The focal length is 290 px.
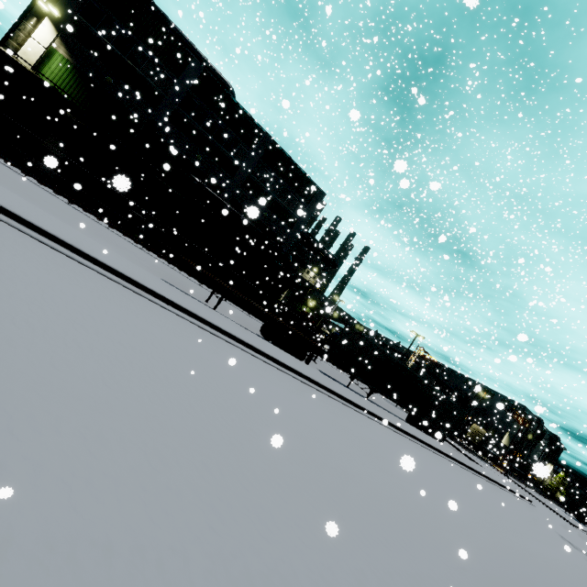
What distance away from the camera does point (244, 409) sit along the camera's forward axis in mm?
6066

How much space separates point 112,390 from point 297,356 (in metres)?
14.1

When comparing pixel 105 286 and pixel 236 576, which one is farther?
pixel 105 286

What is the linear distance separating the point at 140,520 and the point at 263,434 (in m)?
3.25

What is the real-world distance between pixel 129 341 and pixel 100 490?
3.50 meters

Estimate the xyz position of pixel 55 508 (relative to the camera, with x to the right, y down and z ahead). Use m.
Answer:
(-1.79, 1.62, 2.21)

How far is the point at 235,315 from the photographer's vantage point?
1956 centimetres

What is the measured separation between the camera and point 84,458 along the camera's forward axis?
2734mm

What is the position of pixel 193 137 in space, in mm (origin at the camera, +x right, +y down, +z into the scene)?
(-8934, -13911, 26109)

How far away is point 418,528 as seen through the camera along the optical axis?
241 inches

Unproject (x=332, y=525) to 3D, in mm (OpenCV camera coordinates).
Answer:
(513, 3048, 3863)

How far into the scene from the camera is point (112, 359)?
4.64m

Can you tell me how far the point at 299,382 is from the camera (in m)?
12.3

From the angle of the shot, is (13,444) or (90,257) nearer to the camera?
(13,444)

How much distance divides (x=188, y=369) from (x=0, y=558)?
4.42m

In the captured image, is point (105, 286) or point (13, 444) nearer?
point (13, 444)

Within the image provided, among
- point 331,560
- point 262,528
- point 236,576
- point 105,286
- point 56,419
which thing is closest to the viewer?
point 236,576

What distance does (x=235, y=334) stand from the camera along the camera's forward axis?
442 inches

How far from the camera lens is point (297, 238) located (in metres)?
50.2

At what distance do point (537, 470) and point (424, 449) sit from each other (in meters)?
15.5

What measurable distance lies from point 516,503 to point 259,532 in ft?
92.7

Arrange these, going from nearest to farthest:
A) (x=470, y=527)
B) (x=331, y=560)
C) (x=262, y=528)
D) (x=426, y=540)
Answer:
(x=262, y=528), (x=331, y=560), (x=426, y=540), (x=470, y=527)

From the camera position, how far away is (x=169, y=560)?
2.37 meters
